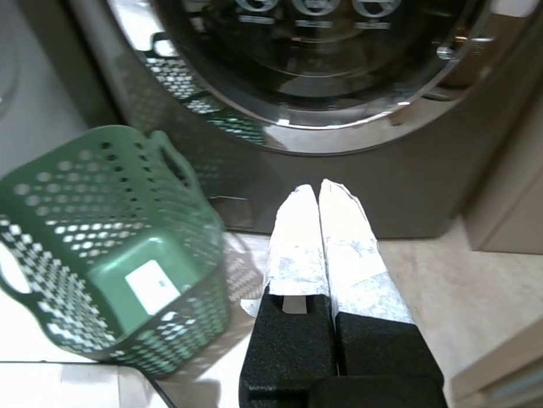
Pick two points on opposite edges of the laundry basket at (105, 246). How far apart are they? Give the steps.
Physical size ≈ 44.6 cm
Opposite edges: (54, 149), (172, 373)
Size in pixels = √((172 − 54)² + (373 − 149)²) = 253 px
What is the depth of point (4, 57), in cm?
60.7
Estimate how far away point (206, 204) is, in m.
0.57
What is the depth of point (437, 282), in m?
0.82
